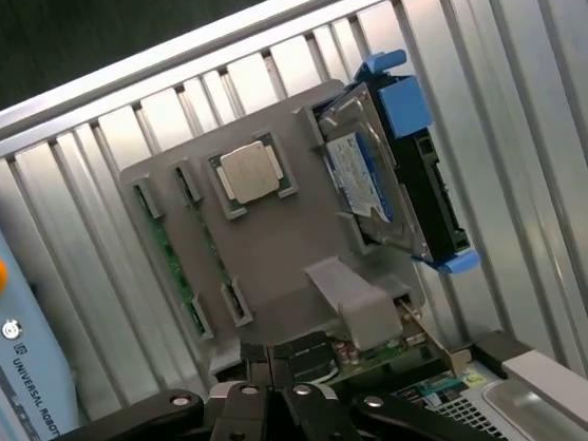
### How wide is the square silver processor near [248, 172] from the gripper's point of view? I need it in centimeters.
Roughly 4.9 cm

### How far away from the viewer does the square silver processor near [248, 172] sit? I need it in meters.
Roughly 0.344 m

